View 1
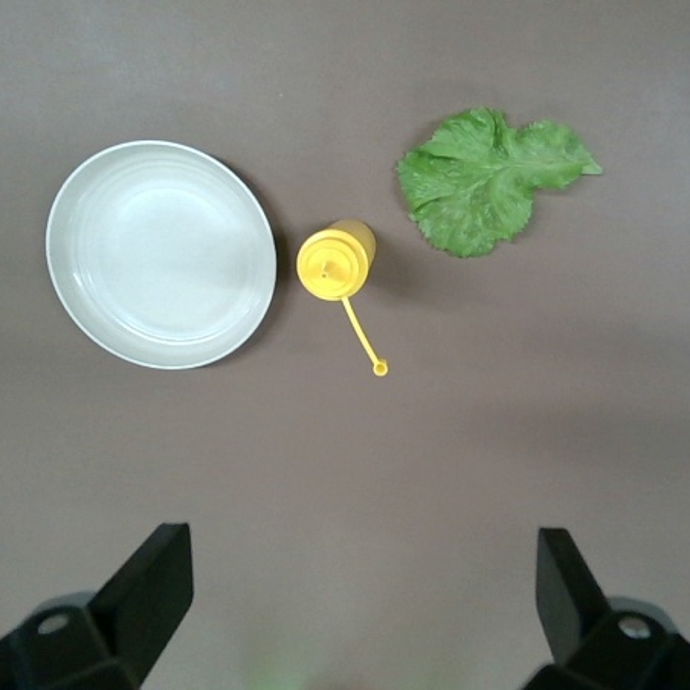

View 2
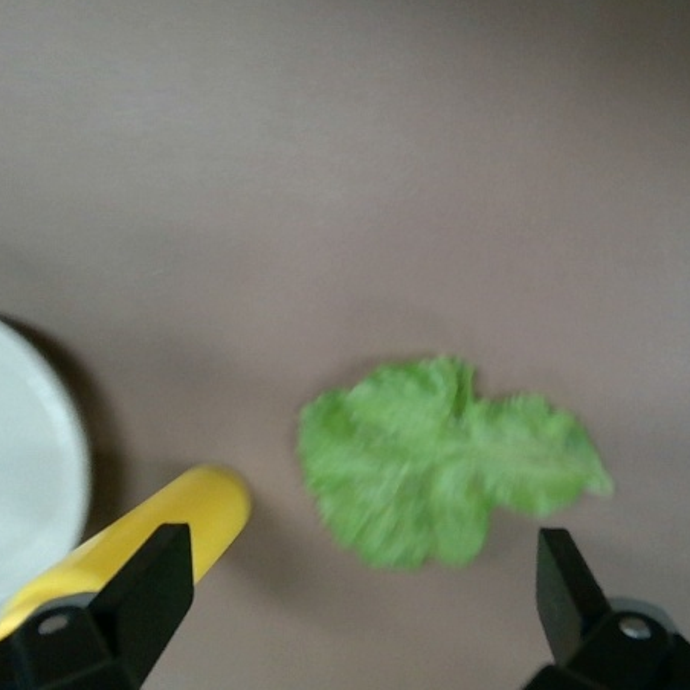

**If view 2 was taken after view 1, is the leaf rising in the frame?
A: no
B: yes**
A

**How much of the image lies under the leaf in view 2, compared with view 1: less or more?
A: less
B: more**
A

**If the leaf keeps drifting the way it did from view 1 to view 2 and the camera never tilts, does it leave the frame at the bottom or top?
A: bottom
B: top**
A

